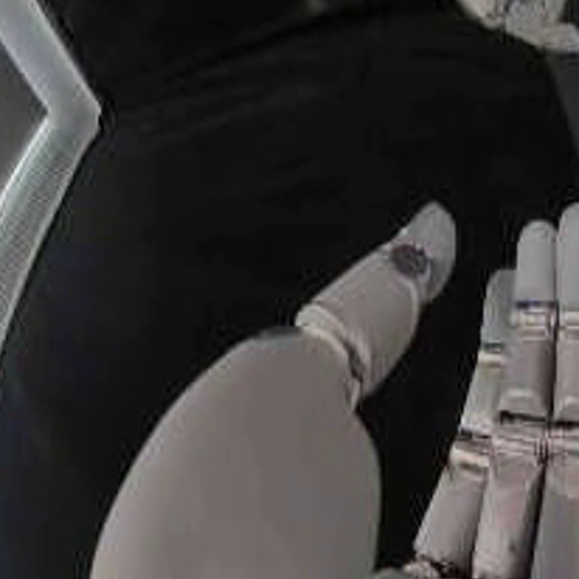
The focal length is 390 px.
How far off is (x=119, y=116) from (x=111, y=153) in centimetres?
21.7

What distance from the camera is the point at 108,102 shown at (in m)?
1.540

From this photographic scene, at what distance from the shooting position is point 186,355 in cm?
82.5

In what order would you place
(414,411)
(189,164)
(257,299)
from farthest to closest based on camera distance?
(189,164) > (257,299) > (414,411)

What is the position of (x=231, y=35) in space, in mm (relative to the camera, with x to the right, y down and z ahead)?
(-235, -718, 1279)

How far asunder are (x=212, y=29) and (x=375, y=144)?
79.5 centimetres

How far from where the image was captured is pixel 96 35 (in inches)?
50.32

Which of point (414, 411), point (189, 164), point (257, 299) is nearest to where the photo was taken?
point (414, 411)

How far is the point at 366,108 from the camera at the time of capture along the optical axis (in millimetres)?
918

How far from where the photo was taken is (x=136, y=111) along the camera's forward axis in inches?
60.44

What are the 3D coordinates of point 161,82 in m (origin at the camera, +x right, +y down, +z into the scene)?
(-0.535, -0.659, 1.461)

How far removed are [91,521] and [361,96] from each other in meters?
1.044

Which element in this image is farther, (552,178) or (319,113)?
(319,113)

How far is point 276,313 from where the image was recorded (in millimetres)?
759

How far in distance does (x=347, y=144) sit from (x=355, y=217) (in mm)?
192

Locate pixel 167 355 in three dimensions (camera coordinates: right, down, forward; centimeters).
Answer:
(-28.0, 11.2, 85.4)

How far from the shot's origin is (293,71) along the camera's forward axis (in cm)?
113.8

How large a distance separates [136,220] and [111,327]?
29.0 cm

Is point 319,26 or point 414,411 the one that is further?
point 319,26

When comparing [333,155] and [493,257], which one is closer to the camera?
[493,257]

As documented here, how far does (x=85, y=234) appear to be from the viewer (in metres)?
1.288

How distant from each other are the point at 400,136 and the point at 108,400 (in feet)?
2.798

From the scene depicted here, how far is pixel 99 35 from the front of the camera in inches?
50.46
